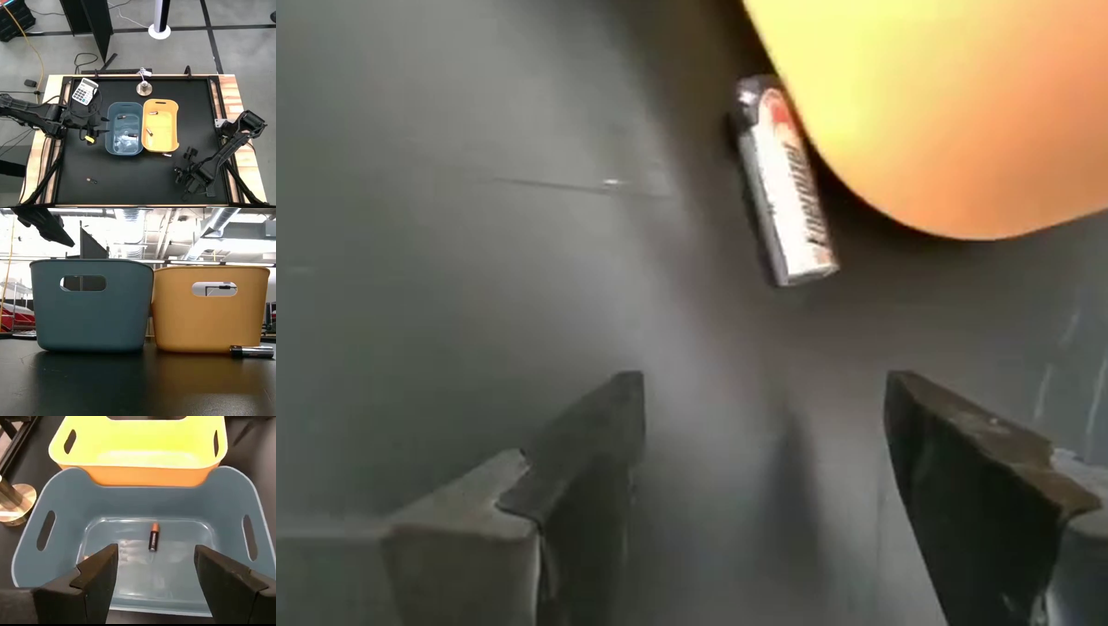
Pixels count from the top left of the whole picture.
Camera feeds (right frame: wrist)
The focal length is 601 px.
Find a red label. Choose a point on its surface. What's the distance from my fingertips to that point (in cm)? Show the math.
Where the fingertips would meet: at (759, 397), depth: about 10.9 cm
Red label: at (783, 181), depth: about 13.7 cm
Ahead = object depth - fingertip depth = 13.7 - 10.9 = 2.8 cm
Right of the fingertips: about 0.8 cm
Down from the fingertips: about -4.5 cm
Distance = sqrt(ahead^2 + right^2 + down^2) = sqrt(2.8^2 + 0.8^2 + (-4.5)^2) = 5.4 cm
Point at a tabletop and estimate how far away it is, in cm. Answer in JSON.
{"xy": [350, 237], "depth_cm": 13.6}
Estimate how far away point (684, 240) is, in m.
0.14
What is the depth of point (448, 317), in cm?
13.4
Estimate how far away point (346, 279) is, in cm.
13.3
